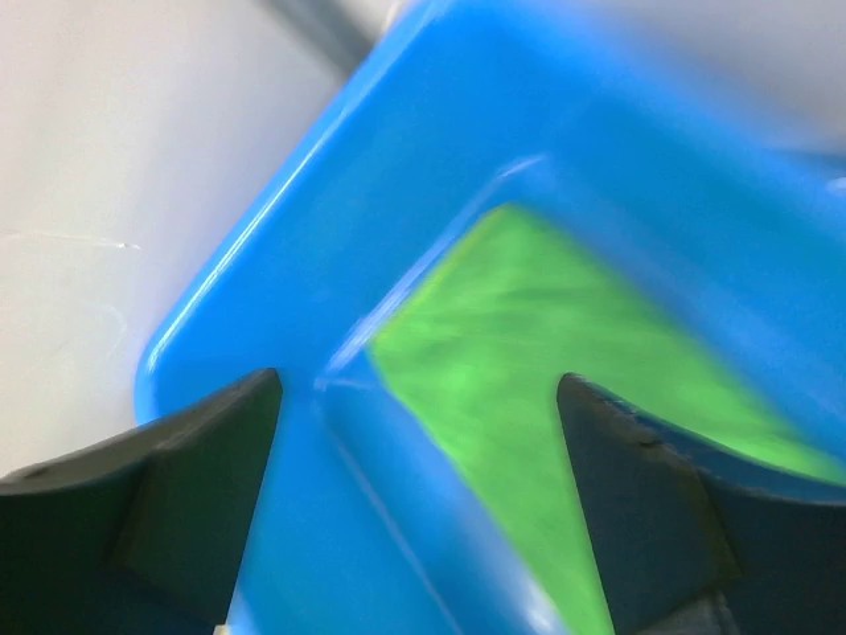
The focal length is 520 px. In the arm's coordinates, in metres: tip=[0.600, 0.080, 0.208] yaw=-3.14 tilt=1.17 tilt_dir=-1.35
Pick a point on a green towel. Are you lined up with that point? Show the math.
Green towel: at (518, 310)
Going straight down, the gripper lands at: (555, 424)
Offset right in the image ≈ -0.019 m
Offset up in the image ≈ 0.070 m
Image right, in the arm's axes = (cos(yaw), sin(yaw)) = (cos(-3.14), sin(-3.14)) = (-1.000, -0.002)
Image up, in the arm's axes = (-sin(yaw), cos(yaw)) = (0.002, -1.000)
Move = offset right · image right + offset up · image up = -0.019 · (-1.000, -0.002) + 0.070 · (0.002, -1.000) = (0.019, -0.070) m
New position = tip + move = (0.600, 0.080) + (0.019, -0.070) = (0.619, 0.010) m
Distance to move = √(0.019² + (-0.070)²) = 0.073 m
Lined up (within 0.02 m)? 0.073 ≥ 0.02, so no
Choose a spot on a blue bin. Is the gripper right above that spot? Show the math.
Blue bin: at (489, 102)
Going straight down, the gripper lands at: (555, 424)
Offset right in the image ≈ -0.014 m
Offset up in the image ≈ 0.178 m
Image right, in the arm's axes = (cos(yaw), sin(yaw)) = (cos(-3.14), sin(-3.14)) = (-1.000, -0.002)
Image up, in the arm's axes = (-sin(yaw), cos(yaw)) = (0.002, -1.000)
Move = offset right · image right + offset up · image up = -0.014 · (-1.000, -0.002) + 0.178 · (0.002, -1.000) = (0.014, -0.178) m
New position = tip + move = (0.600, 0.080) + (0.014, -0.178) = (0.614, -0.098) m
Distance to move = √(0.014² + (-0.178)²) = 0.179 m
Lined up (within 0.02 m)? 0.179 ≥ 0.02, so no
